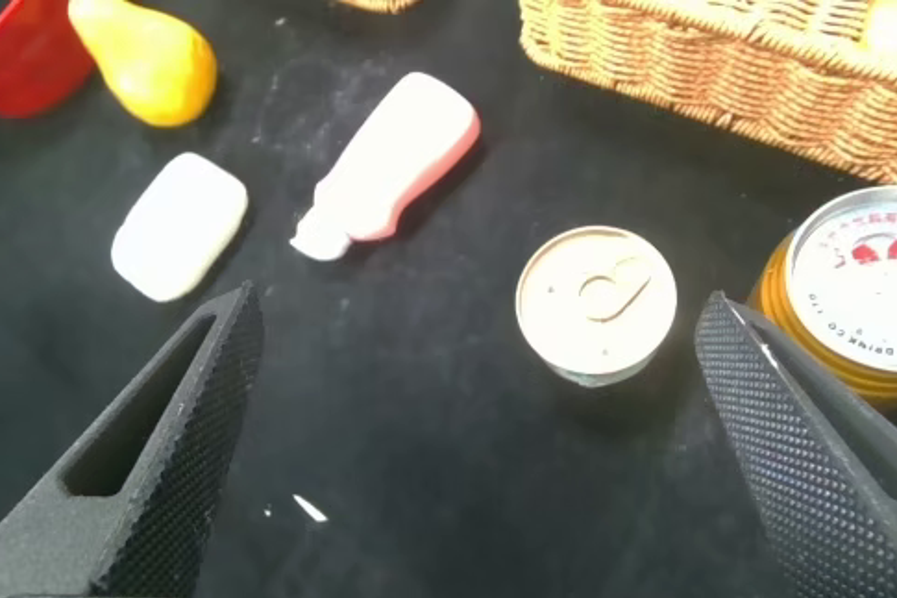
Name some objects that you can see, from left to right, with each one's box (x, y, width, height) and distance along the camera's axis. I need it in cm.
1. yellow pear: [68, 0, 150, 126]; 37.0 cm
2. white soap bar: [111, 152, 137, 150]; 36.5 cm
3. pink plastic bottle: [290, 72, 191, 189]; 32.0 cm

